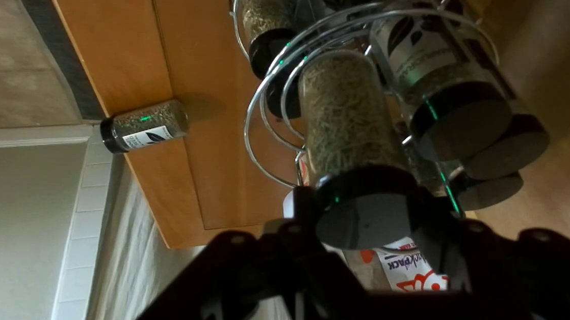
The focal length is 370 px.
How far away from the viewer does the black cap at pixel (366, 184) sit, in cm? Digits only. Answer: 14.5
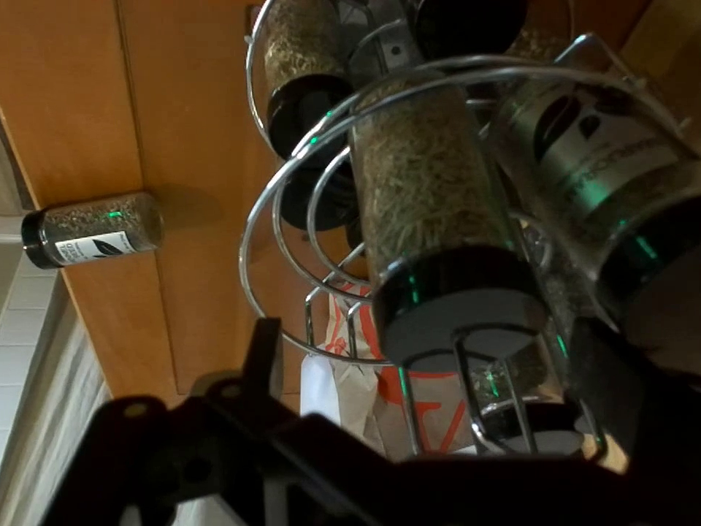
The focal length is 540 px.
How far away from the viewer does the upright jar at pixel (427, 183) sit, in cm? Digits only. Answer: 15.1
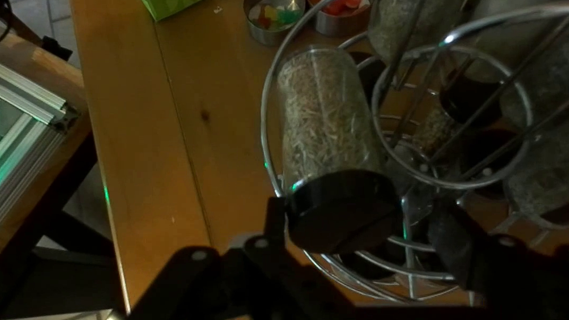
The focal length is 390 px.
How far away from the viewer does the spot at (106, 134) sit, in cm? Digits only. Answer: 38.1
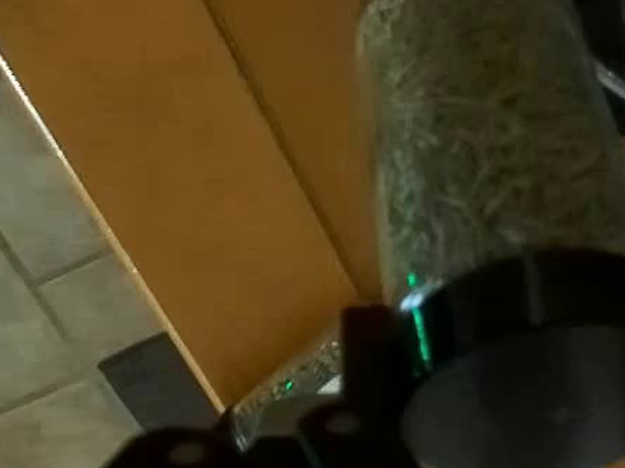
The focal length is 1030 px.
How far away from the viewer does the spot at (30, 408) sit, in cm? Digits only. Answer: 158.1
